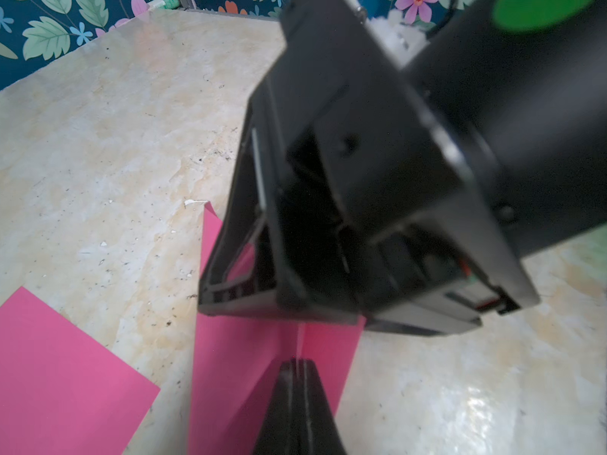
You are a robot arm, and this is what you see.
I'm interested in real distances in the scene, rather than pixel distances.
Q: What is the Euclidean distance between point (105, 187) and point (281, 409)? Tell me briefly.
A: Approximately 0.257 meters.
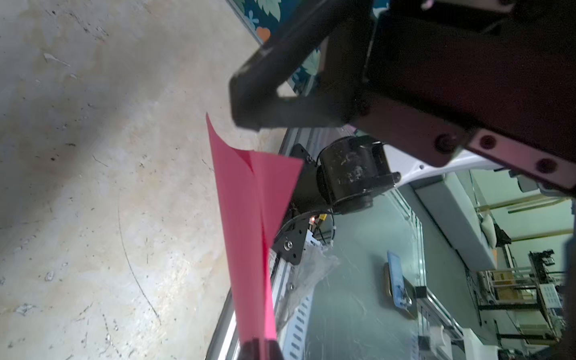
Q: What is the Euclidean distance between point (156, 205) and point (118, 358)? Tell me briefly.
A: Approximately 0.132 meters.
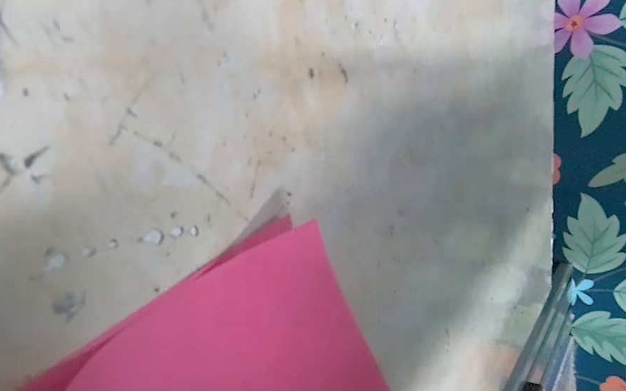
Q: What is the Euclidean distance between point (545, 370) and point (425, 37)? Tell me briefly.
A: Approximately 0.334 meters.
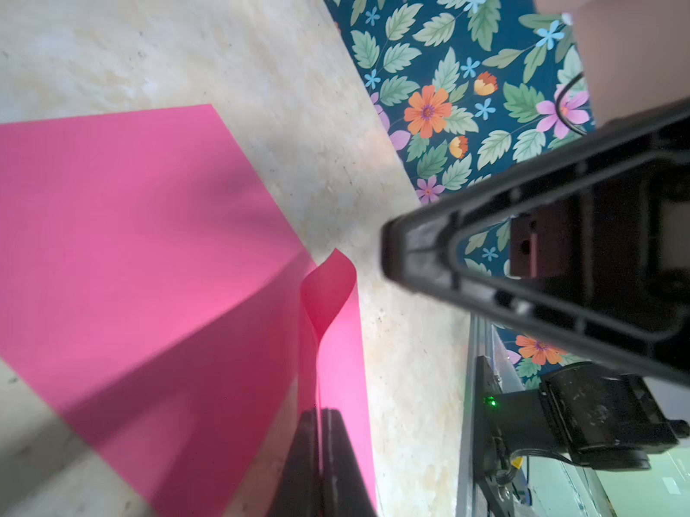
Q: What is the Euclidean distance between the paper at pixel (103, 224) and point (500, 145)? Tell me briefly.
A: Approximately 0.648 meters.
